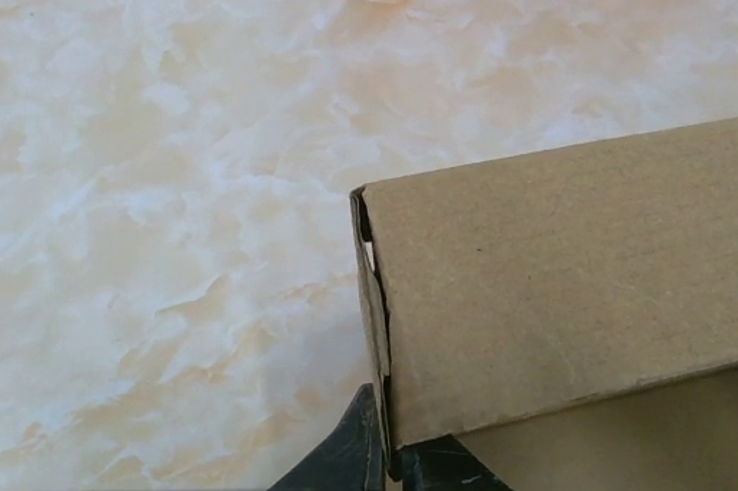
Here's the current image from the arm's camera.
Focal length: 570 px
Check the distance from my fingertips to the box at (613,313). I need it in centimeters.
6.0 centimetres.

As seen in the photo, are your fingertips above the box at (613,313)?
No.

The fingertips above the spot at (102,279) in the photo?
No.

